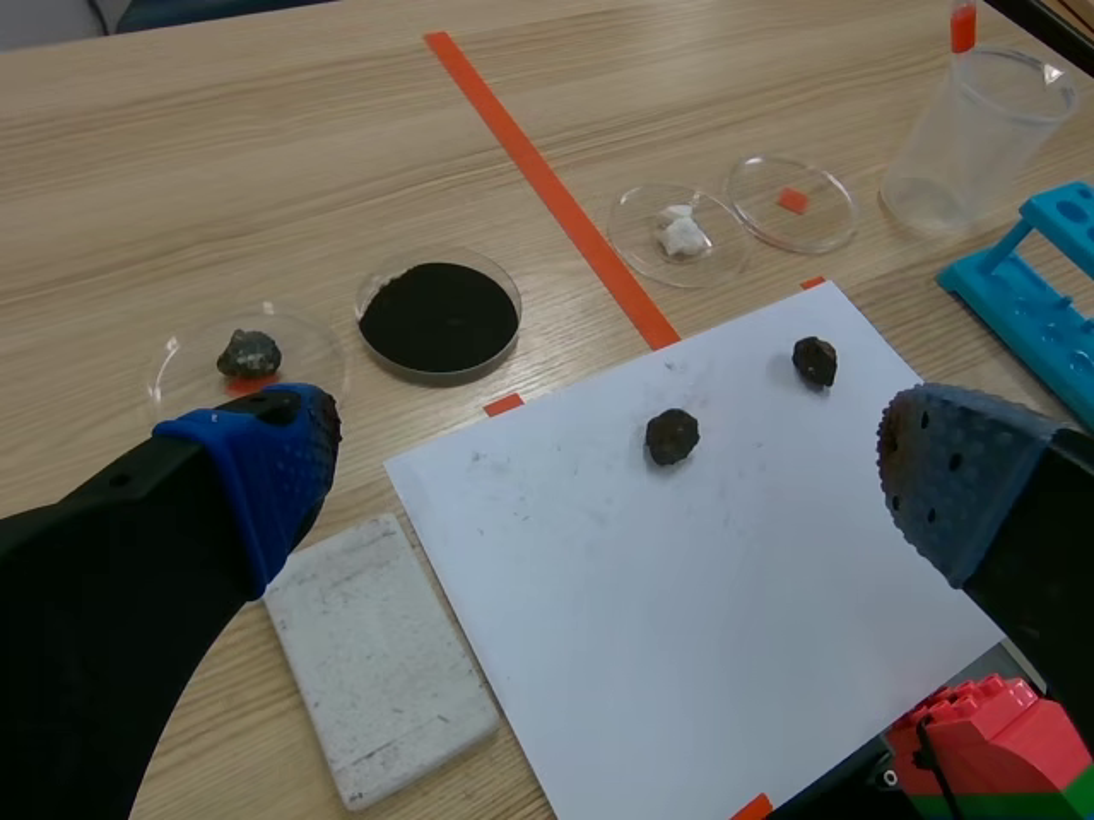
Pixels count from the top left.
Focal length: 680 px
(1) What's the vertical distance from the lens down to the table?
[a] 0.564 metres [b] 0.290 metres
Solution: [b]
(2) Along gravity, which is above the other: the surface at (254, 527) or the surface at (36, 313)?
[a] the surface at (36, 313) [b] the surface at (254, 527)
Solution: [b]
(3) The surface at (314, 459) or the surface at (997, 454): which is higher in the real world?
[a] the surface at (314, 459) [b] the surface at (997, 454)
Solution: [b]
